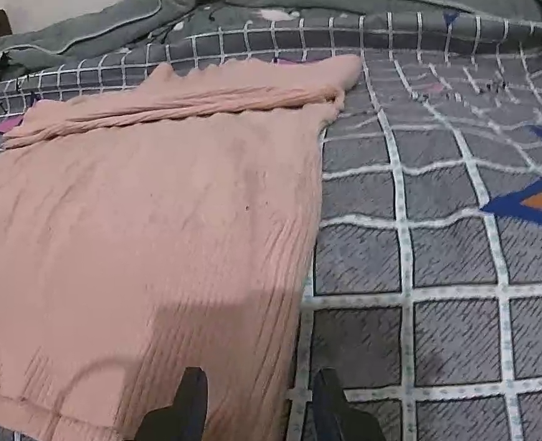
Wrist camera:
Input: What's the z-distance of the sweater located at (141, 244) from the camera (m)?
Output: 0.181 metres.
Input: How much greater is the camera distance to the surface at (187, 294) than to the surface at (205, 399) (m)?
Output: 0.057 metres.
Input: Which one is more in the foreground, the surface at (334, 238) or the surface at (423, 92)?
Output: The surface at (334, 238).
Input: Say the depth of the surface at (281, 250). In m, please.
Output: 0.163 metres.
Input: How far is the surface at (195, 354) from me, looking through this camera (m)?
Output: 0.139 metres.
